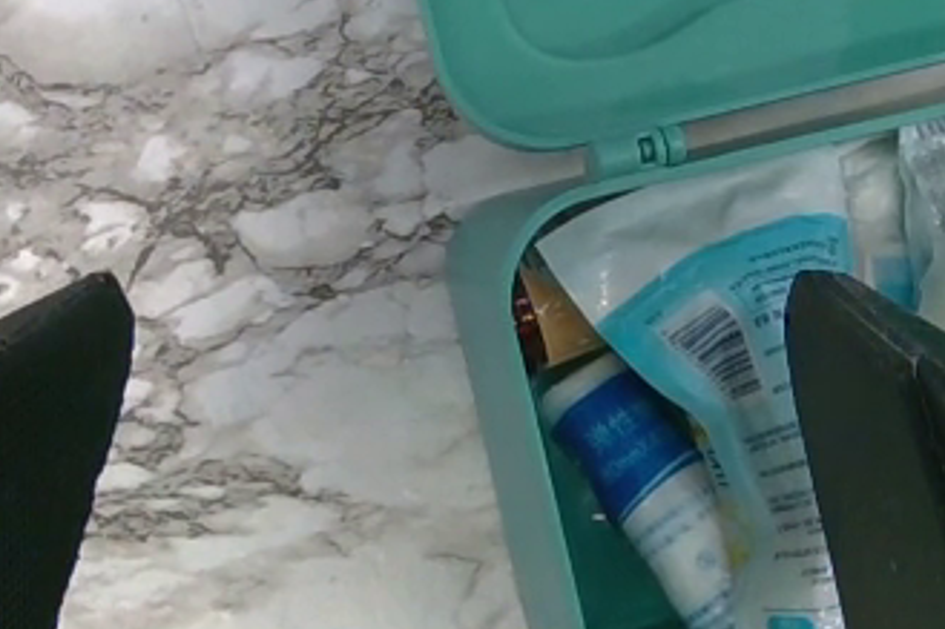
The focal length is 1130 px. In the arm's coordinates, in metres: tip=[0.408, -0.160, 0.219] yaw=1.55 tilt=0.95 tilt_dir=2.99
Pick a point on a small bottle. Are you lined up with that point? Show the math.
Small bottle: at (653, 486)
Spot straight below the gripper: (364, 260)
Gap right in the image: about 0.078 m
Gap up in the image: about -0.062 m
Image right, in the arm's axes = (cos(yaw), sin(yaw)) = (cos(1.55), sin(1.55)) = (0.021, 1.000)
Image up, in the arm's axes = (-sin(yaw), cos(yaw)) = (-1.000, 0.021)
Move = gap right * image right + gap up * image up = 0.078 * (0.021, 1.000) + (-0.062) * (-1.000, 0.021) = (0.064, 0.077) m
Goal = tip + move = (0.408, -0.160) + (0.064, 0.077) = (0.472, -0.083) m
Distance to move = sqrt(0.064^2 + 0.077^2) = 0.100 m
Lined up (within 0.02 m)? 0.100 >= 0.02, so no
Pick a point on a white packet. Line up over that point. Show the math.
White packet: at (685, 271)
Spot straight below the gripper: (364, 260)
Gap right in the image: about 0.076 m
Gap up in the image: about -0.001 m
Image right, in the arm's axes = (cos(yaw), sin(yaw)) = (cos(1.55), sin(1.55)) = (0.021, 1.000)
Image up, in the arm's axes = (-sin(yaw), cos(yaw)) = (-1.000, 0.021)
Move = gap right * image right + gap up * image up = 0.076 * (0.021, 1.000) + (-0.001) * (-1.000, 0.021) = (0.003, 0.076) m
Goal = tip + move = (0.408, -0.160) + (0.003, 0.076) = (0.411, -0.084) m
Distance to move = sqrt(0.003^2 + 0.076^2) = 0.076 m
Already lined up (within 0.02 m)? 0.076 >= 0.02, so no
